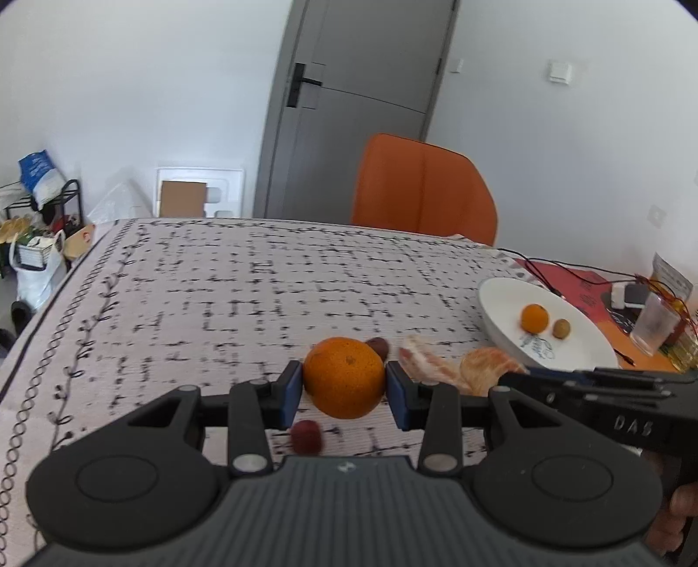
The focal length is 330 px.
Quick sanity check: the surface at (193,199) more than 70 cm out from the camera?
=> yes
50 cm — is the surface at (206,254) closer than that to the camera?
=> yes
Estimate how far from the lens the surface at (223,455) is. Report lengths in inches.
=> 6.6 in
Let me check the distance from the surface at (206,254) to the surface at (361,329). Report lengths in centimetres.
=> 20.4 cm
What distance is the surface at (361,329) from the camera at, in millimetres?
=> 298 mm
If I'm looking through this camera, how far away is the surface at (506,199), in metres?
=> 1.165 m
